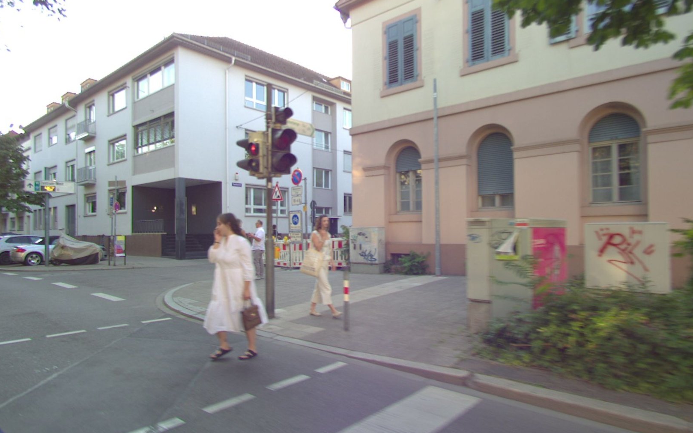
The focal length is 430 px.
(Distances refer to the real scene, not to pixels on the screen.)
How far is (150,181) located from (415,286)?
17585mm

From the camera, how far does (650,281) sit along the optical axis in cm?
672

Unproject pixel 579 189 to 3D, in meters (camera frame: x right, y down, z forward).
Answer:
(5.29, -0.60, 9.88)

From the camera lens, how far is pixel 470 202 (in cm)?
1165

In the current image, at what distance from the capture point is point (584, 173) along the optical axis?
32.9 feet

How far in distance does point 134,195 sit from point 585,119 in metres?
23.1

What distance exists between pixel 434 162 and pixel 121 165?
21.3 m

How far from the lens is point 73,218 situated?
3153 cm

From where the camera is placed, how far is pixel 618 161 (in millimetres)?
9832

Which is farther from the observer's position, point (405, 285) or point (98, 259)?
point (98, 259)

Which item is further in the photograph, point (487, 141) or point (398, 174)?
point (398, 174)

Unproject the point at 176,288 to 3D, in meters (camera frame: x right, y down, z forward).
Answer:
(-5.06, 2.07, 12.53)

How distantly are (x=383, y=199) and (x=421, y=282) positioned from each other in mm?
2817

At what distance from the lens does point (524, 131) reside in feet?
34.9

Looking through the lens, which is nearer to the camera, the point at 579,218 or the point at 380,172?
the point at 579,218

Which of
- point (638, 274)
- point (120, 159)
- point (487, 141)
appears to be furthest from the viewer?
point (120, 159)

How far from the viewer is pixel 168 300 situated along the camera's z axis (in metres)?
10.1

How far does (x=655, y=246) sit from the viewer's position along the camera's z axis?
22.0 ft

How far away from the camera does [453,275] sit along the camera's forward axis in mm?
11685

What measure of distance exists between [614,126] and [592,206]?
1.78m

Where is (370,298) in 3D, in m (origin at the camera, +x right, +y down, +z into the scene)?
(0.55, 1.81, 9.71)

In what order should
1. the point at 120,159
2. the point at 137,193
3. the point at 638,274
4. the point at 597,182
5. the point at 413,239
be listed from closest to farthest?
the point at 638,274, the point at 597,182, the point at 413,239, the point at 137,193, the point at 120,159

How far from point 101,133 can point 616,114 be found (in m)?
28.7
